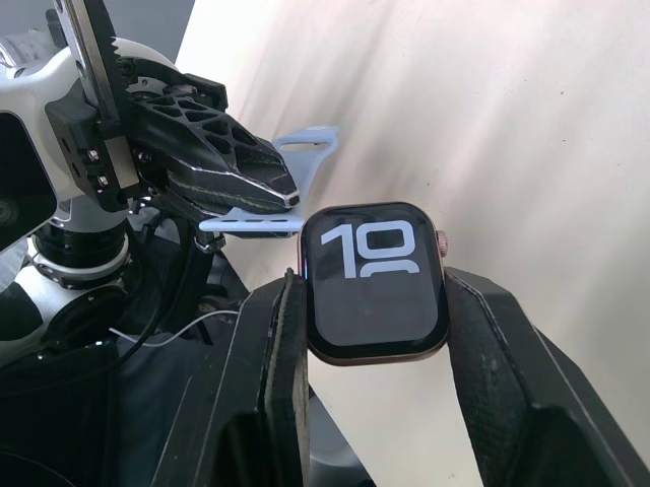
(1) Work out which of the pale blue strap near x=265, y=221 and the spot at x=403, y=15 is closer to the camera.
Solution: pale blue strap near x=265, y=221
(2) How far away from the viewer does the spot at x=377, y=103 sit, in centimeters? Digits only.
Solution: 23.1
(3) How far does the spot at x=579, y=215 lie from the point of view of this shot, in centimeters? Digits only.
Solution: 13.5
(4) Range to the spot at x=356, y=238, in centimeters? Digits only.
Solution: 10.0
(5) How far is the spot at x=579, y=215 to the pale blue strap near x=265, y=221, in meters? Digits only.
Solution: 0.105
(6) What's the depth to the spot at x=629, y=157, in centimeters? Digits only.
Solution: 12.7
